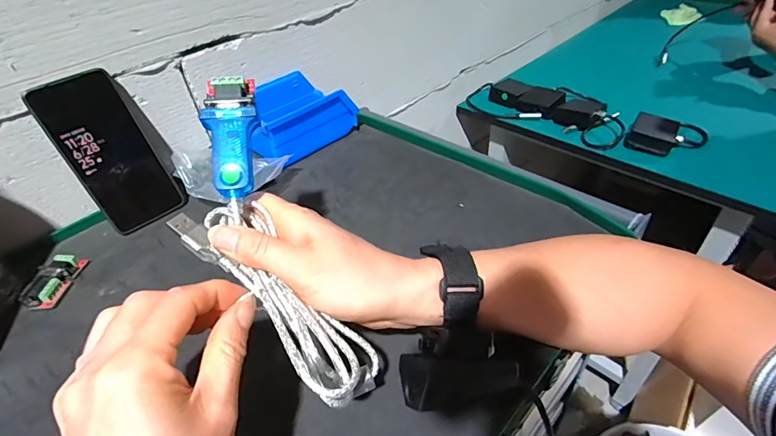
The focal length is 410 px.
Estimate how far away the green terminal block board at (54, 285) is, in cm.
39.8
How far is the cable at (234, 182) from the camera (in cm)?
24.7
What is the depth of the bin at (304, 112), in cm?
55.5
